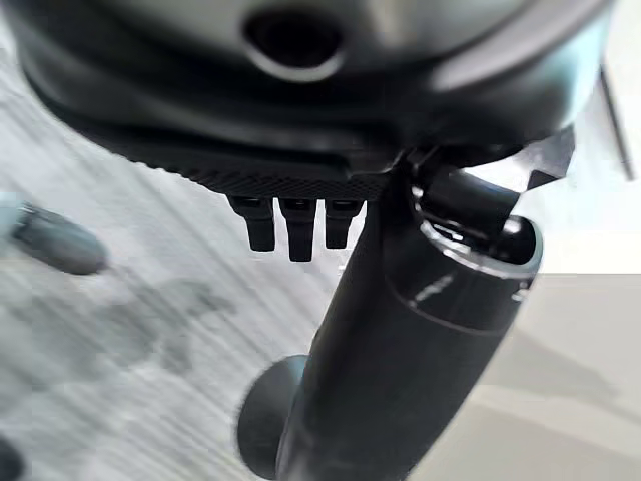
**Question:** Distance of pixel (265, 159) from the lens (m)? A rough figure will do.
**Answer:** approximately 0.06m

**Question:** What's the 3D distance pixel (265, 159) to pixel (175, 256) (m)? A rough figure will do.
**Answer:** approximately 0.57m

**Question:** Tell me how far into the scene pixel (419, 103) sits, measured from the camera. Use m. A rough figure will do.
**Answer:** approximately 0.05m

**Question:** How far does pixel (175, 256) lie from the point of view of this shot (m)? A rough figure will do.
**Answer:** approximately 0.55m

